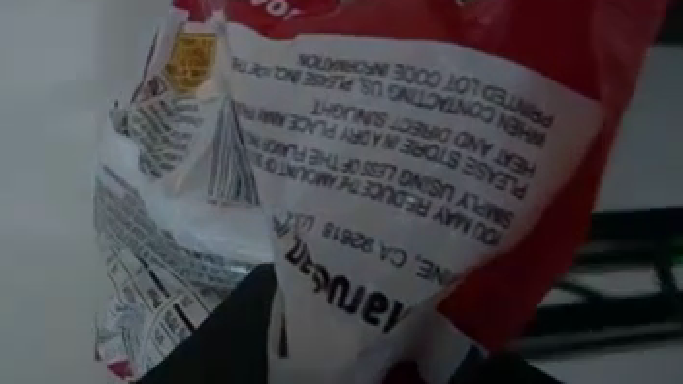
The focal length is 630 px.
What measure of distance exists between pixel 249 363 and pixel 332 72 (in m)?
0.037

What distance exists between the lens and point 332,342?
0.069 metres

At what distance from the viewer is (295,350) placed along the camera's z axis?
0.069 m

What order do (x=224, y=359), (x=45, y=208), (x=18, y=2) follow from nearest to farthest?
(x=224, y=359)
(x=18, y=2)
(x=45, y=208)

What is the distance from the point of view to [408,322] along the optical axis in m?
0.070

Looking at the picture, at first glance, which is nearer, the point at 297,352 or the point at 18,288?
the point at 297,352

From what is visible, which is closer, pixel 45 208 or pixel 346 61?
pixel 346 61

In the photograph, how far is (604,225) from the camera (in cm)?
32.0

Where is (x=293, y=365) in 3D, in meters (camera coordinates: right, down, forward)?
(-0.005, 0.019, 0.069)

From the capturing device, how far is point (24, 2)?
180mm

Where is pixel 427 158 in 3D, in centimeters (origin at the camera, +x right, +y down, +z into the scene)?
(0.9, -0.4, 7.2)

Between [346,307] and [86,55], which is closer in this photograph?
[346,307]

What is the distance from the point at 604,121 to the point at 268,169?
1.55 inches

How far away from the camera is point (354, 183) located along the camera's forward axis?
0.073 meters

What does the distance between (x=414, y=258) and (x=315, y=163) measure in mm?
17

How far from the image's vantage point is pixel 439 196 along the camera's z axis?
71 millimetres

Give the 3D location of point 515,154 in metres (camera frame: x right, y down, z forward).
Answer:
(0.019, -0.004, 0.071)

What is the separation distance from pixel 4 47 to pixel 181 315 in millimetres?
127

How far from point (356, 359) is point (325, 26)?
4.4 cm

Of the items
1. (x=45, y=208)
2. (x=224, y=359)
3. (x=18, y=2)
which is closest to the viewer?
(x=224, y=359)

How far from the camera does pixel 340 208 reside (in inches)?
2.87

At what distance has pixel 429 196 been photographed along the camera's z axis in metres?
0.071
